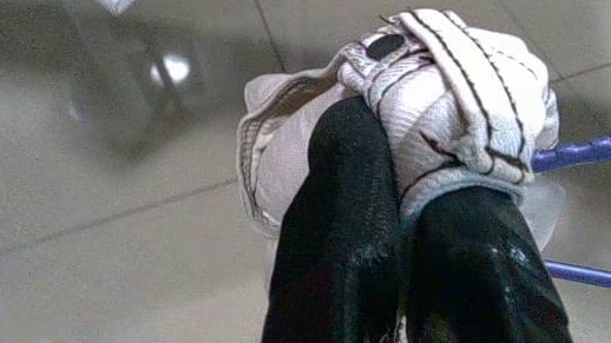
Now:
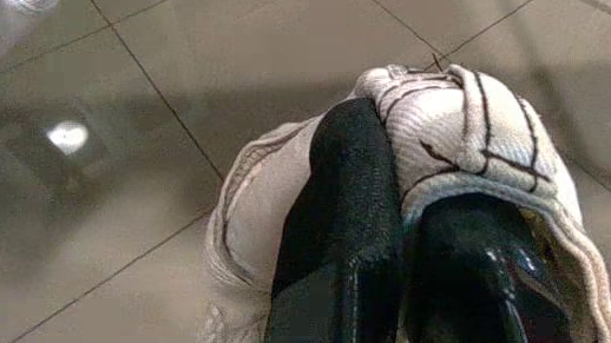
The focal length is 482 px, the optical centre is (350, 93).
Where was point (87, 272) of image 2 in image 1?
[168, 185]
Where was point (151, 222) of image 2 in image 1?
[234, 157]
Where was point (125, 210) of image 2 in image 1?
[214, 139]
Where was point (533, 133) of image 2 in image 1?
on the gripper
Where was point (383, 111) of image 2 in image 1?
on the gripper
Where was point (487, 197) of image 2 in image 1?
on the gripper
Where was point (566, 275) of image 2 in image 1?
on the gripper
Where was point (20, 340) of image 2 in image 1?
[100, 225]
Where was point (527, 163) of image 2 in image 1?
on the gripper
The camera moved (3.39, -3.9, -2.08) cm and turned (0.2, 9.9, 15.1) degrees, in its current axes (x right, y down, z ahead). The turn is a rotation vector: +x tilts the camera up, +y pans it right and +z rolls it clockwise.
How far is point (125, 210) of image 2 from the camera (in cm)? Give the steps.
Same point in image 1: (214, 139)
Lens distortion: small
Corrected for the turn = (214, 139) rotated by (-0.2, -9.9, -15.1) degrees = (138, 191)
Shift in y = 191 - 210 = -19 px
Pixels from centre = 191 - 93 = 98 px
Depth = (focal length * move down - pixels from centre * move ahead) / shift = (482 * (-3.9) - 98 * (-2.08)) / (-19) = (-1879.8 - (-203.84)) / (-19) = -1675.96 / (-19) = 88.2 cm
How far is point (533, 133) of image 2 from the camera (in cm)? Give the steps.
Same point in image 1: it moves with the camera, so can't triangulate
Depth ≈ 7.2 cm
